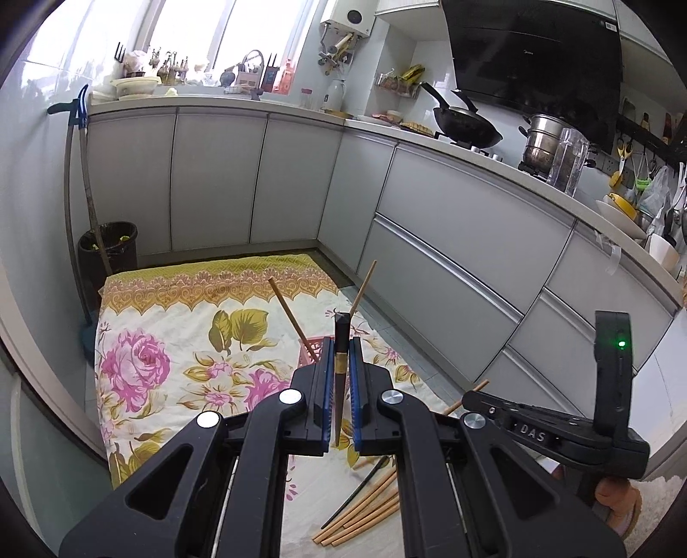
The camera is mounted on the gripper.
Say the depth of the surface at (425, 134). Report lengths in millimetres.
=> approximately 1187 mm
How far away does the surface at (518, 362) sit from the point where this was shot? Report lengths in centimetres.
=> approximately 68 cm
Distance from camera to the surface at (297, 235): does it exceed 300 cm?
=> no
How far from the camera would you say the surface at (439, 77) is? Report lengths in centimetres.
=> approximately 122 cm
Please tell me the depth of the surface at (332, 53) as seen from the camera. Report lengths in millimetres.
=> approximately 1261 mm
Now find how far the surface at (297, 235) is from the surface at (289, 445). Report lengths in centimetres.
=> approximately 143 cm
